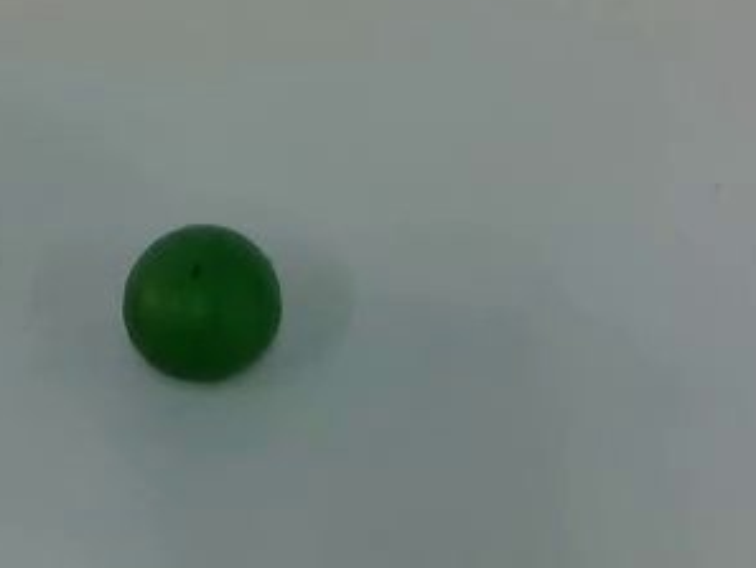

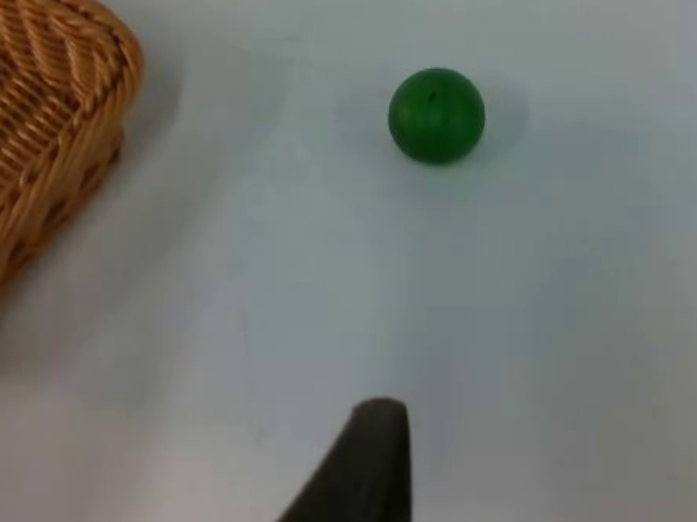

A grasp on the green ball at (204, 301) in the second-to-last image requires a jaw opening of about 4 cm.
